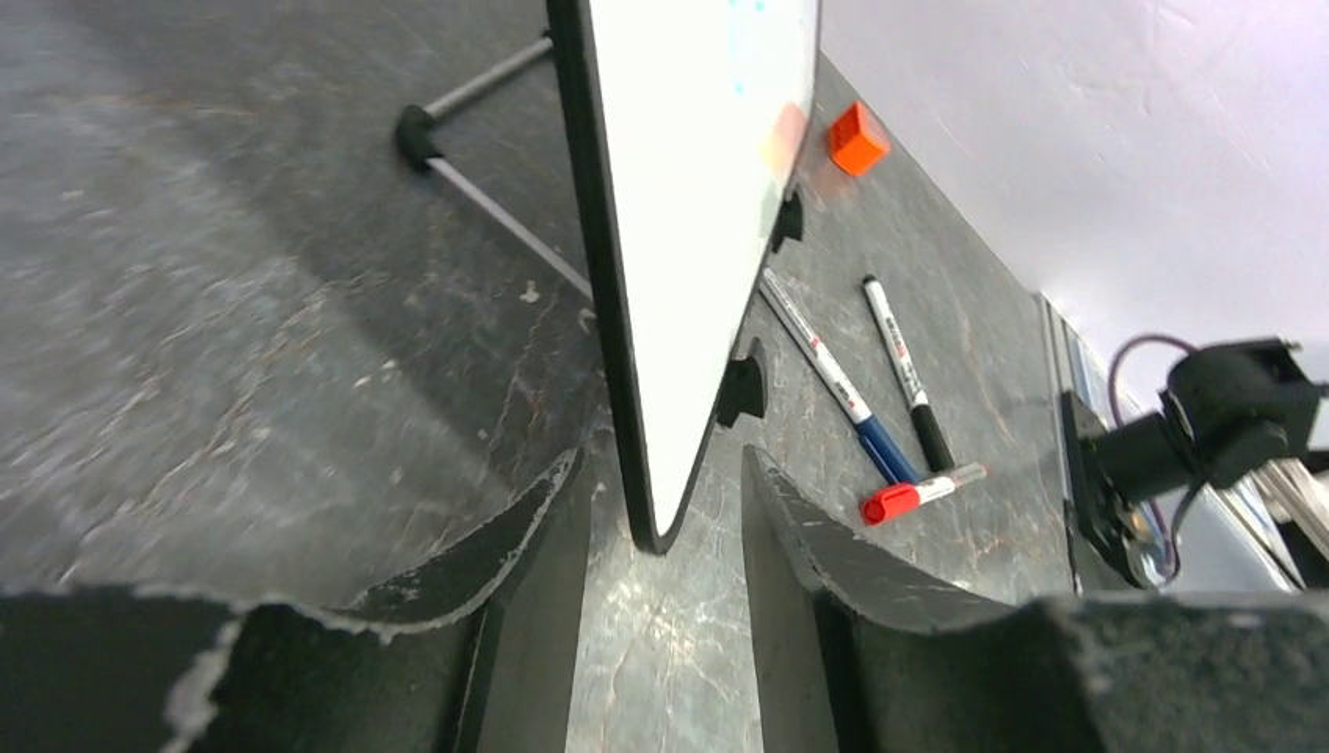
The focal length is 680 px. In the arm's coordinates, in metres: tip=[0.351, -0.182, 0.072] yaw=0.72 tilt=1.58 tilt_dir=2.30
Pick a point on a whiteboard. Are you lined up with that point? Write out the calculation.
Whiteboard: at (699, 63)
Where the gripper would land if lowered straight down: (532, 568)
Offset right in the image: about -0.022 m (as if seen from straight overhead; perspective puts the point's pixel right of the landing spot)
Offset up in the image: about 0.084 m
Image right, in the arm's axes = (cos(yaw), sin(yaw)) = (cos(0.72), sin(0.72)) = (0.752, 0.659)
Image up, in the arm's axes = (-sin(yaw), cos(yaw)) = (-0.659, 0.752)
Move = offset right * image right + offset up * image up = -0.022 * (0.752, 0.659) + 0.084 * (-0.659, 0.752) = (-0.072, 0.049) m
New position = tip + move = (0.351, -0.182) + (-0.072, 0.049) = (0.279, -0.133) m
Distance to move = sqrt((-0.072)^2 + 0.049^2) = 0.087 m
Lined up (within 0.02 m)? 0.087 >= 0.02, so no
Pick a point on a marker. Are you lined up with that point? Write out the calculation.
Marker: at (920, 408)
Where the gripper would land if lowered straight down: (532, 568)
Offset right in the image: about 0.228 m
Offset up in the image: about 0.159 m
Image right, in the arm's axes = (cos(yaw), sin(yaw)) = (cos(0.72), sin(0.72)) = (0.752, 0.659)
Image up, in the arm's axes = (-sin(yaw), cos(yaw)) = (-0.659, 0.752)
Move = offset right * image right + offset up * image up = 0.228 * (0.752, 0.659) + 0.159 * (-0.659, 0.752) = (0.067, 0.270) m
New position = tip + move = (0.351, -0.182) + (0.067, 0.270) = (0.418, 0.088) m
Distance to move = sqrt(0.067^2 + 0.270^2) = 0.278 m
Lined up (within 0.02 m)? 0.278 >= 0.02, so no
